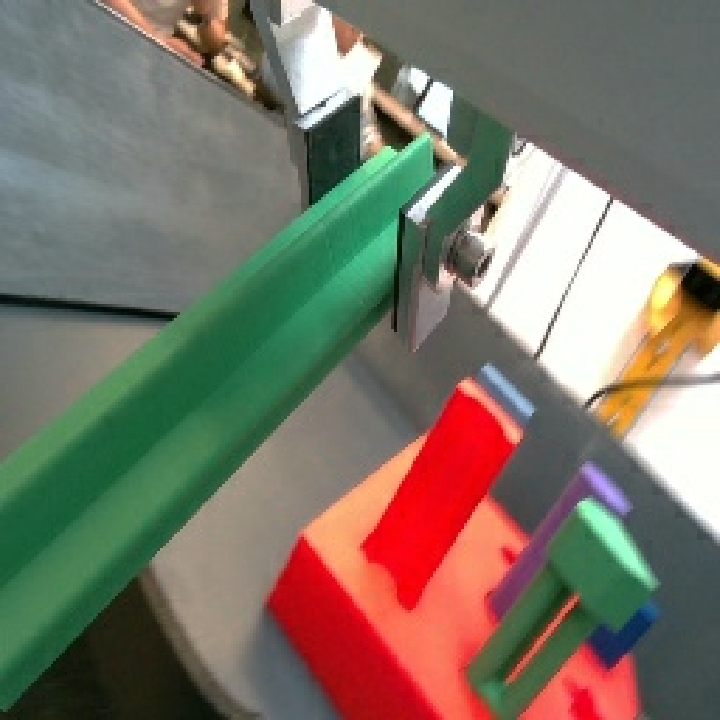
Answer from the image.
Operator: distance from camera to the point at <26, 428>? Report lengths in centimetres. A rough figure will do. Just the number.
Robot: 25
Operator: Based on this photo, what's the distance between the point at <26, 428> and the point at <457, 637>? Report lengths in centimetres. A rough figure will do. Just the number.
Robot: 27
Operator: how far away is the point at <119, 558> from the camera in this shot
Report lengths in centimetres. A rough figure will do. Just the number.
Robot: 9
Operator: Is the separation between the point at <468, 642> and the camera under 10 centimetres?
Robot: No
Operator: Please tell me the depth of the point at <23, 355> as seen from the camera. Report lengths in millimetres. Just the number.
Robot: 289
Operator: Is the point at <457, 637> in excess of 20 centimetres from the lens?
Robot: Yes
